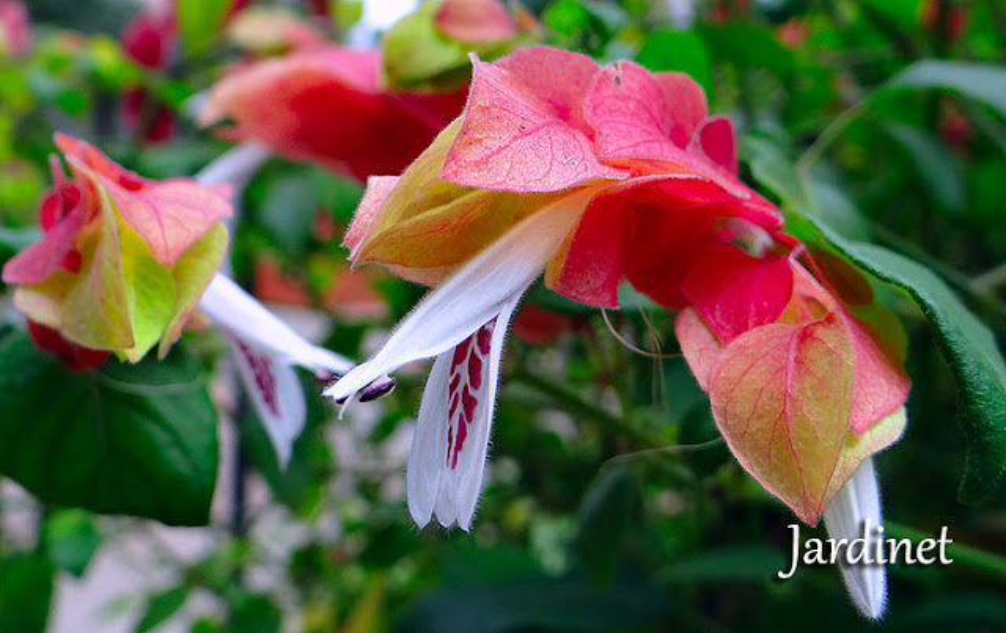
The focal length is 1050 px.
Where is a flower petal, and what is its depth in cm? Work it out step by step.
Position in the image: (470, 294)
Endpoints: (332, 398), (590, 193)
Apparent span = sqrt((590 - 332)^2 + (398 - 193)^2) = 330 px
Actual span ≈ 2.4 cm
Distance = focal length * actual span / apparent span = 1050 * 2.4 / 330 = 7.6 cm
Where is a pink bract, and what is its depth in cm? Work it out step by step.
Position in the image: (332, 112)
Endpoints: (212, 93), (442, 128)
Apparent span = sqrt((442 - 212)^2 + (128 - 93)^2) = 233 px
Actual span ≈ 2.6 cm
Distance = focal length * actual span / apparent span = 1050 * 2.6 / 233 = 11.7 cm
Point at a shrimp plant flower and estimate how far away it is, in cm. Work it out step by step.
Position in the image: (646, 231)
Endpoints: (373, 179), (901, 415)
Apparent span = sqrt((901 - 373)^2 + (415 - 179)^2) = 578 px
Actual span ≈ 4.2 cm
Distance = focal length * actual span / apparent span = 1050 * 4.2 / 578 = 7.6 cm
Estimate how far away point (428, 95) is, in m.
0.112
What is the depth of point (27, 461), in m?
0.098
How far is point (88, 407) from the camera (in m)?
0.099
